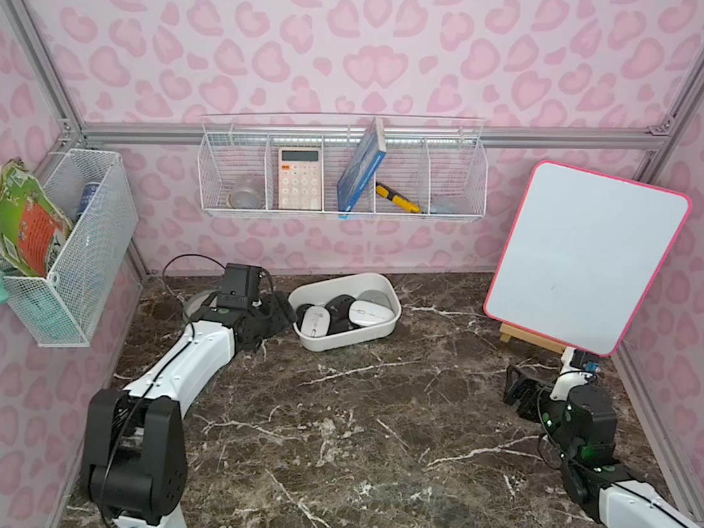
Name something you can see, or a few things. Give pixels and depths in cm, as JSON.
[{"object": "black mouse", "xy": [338, 307], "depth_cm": 111.4}, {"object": "green red snack bag", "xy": [30, 228], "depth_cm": 76.4}, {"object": "blue can in basket", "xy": [89, 188], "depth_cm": 89.5}, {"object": "white mesh side basket", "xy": [66, 307], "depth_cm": 74.4}, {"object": "blue book", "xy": [363, 165], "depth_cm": 90.7}, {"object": "yellow utility knife", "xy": [396, 198], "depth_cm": 99.6}]
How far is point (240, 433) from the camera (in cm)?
95.6
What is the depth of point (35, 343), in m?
0.818
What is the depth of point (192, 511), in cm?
85.7
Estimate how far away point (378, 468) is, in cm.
90.3
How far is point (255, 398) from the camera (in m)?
1.001
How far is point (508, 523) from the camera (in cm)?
83.7
